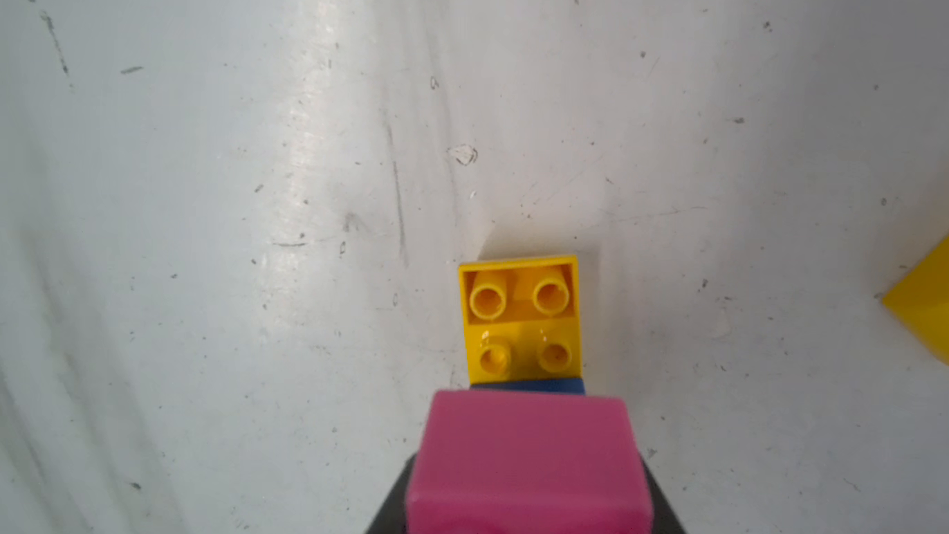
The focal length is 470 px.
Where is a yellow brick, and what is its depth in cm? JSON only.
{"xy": [518, 295], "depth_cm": 12.4}
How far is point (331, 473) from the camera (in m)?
0.16
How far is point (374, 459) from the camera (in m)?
0.15
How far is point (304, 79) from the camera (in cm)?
12.7
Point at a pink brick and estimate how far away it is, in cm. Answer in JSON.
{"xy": [527, 494], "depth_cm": 6.4}
